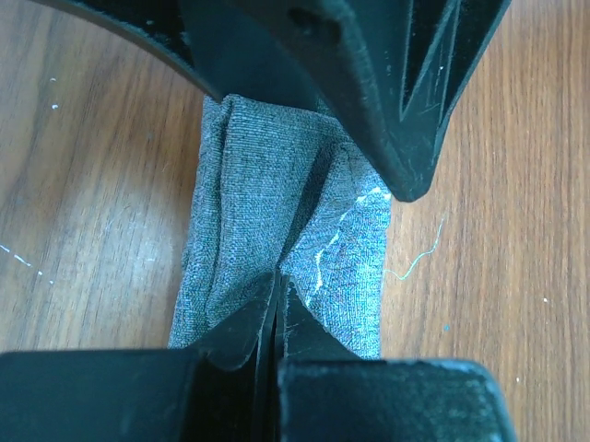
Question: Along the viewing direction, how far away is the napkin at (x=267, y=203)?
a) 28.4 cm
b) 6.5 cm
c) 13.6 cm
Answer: c) 13.6 cm

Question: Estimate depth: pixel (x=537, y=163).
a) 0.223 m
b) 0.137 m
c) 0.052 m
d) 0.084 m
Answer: a) 0.223 m

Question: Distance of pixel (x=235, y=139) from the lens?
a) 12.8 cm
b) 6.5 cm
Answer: a) 12.8 cm

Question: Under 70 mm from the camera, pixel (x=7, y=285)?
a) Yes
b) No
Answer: b) No

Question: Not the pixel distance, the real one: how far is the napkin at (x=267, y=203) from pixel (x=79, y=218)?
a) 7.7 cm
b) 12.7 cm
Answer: a) 7.7 cm

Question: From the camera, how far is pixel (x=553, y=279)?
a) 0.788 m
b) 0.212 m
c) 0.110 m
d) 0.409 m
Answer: b) 0.212 m

